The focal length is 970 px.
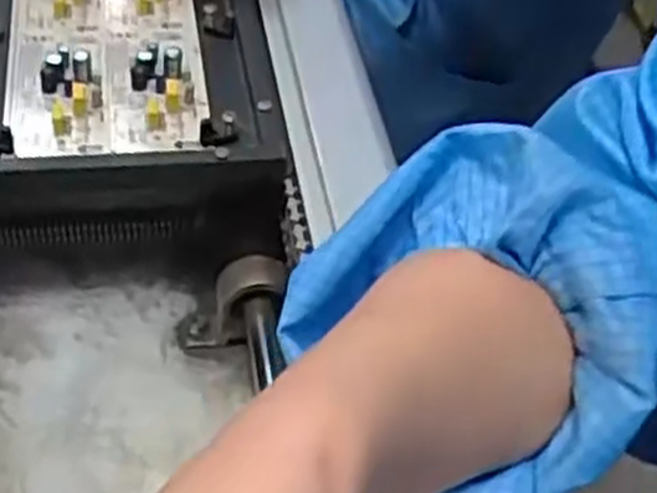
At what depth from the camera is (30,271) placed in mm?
546

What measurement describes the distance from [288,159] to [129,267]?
5.24 inches

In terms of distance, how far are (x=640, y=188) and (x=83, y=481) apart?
277 mm

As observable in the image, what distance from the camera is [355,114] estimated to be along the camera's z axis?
1.742 feet

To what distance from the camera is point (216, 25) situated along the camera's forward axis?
0.56 m

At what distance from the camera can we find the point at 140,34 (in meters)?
0.55

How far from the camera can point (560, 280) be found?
319 millimetres

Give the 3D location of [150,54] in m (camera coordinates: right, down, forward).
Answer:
(-0.096, -0.103, 0.521)

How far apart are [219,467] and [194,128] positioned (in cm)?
28.5

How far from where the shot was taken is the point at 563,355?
326mm

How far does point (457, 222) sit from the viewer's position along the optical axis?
1.114ft

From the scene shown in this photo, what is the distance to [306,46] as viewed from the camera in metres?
0.56

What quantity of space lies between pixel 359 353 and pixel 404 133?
2.277 feet

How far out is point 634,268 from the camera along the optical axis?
0.31 m

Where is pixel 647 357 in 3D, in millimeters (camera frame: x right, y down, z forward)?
(92, 34, 307)

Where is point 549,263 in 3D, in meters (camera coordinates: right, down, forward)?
(0.068, 0.006, 0.324)
